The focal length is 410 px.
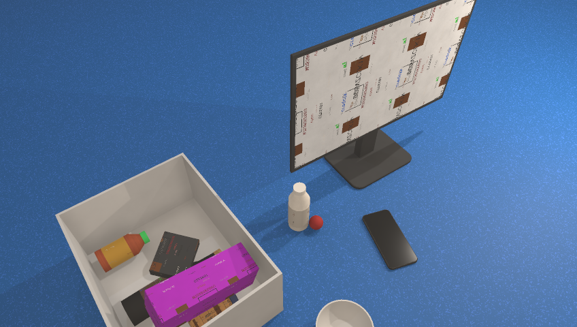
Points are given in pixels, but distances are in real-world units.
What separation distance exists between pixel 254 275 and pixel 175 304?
0.168 metres

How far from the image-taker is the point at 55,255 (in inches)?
38.64

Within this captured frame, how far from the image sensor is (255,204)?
1.086 m

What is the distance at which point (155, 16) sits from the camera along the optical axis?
70.04 inches

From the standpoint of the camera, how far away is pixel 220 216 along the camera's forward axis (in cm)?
94.1

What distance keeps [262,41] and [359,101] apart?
786mm

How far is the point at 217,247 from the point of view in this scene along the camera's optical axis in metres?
0.994

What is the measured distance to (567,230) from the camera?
103.1 centimetres

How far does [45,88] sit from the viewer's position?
56.15 inches

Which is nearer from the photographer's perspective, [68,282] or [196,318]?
[196,318]

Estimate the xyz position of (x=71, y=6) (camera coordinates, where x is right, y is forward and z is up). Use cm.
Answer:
(-98.6, 183.8, 71.1)

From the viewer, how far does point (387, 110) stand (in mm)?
1091

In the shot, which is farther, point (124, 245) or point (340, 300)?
point (124, 245)

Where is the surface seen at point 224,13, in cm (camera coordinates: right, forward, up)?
(-28.2, 179.6, 66.5)

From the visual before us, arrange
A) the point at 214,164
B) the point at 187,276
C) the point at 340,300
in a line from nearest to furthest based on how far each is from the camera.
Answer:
the point at 187,276
the point at 340,300
the point at 214,164

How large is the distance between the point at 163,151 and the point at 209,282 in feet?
1.873

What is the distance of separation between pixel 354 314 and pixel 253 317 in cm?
22.1

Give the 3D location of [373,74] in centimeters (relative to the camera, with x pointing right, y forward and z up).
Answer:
(20.1, 95.3, 20.9)

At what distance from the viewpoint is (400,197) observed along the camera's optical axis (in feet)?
3.619

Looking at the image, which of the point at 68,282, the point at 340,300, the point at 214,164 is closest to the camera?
the point at 340,300

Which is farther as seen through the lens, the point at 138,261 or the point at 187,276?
the point at 138,261

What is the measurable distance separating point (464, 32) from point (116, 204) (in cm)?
97.2

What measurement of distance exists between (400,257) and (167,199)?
0.596 meters
